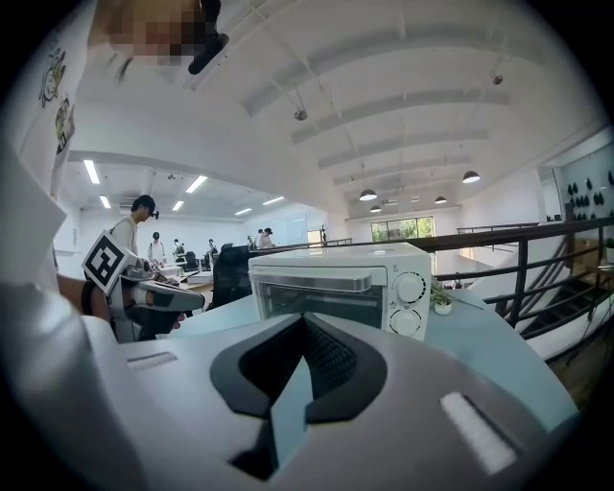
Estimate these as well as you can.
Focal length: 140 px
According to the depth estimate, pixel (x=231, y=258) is 4 feet from the camera.
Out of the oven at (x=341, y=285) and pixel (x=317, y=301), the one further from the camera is pixel (x=317, y=301).
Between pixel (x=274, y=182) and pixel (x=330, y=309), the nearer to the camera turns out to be pixel (x=330, y=309).
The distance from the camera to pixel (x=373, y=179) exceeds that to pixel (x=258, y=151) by 8 feet.
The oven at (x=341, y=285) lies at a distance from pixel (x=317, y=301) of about 1 foot.
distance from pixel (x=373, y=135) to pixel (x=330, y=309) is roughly 15 feet
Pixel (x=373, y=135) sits 10 feet from the camera.
